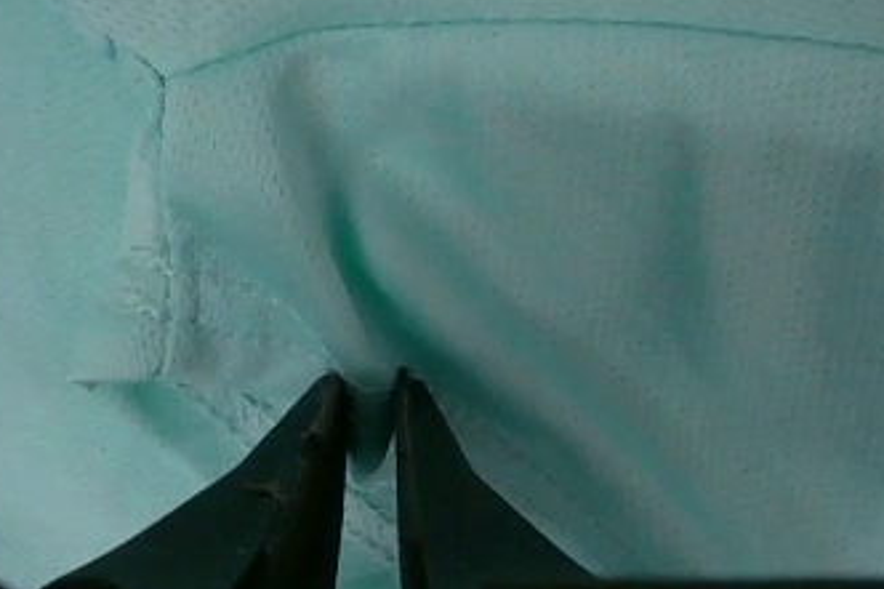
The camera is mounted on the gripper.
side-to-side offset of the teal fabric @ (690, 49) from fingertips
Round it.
0.04 m to the right.
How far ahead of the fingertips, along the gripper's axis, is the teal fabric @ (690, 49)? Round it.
0.02 m.
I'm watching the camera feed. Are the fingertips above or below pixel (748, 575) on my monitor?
Above.
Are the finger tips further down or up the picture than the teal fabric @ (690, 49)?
Down.
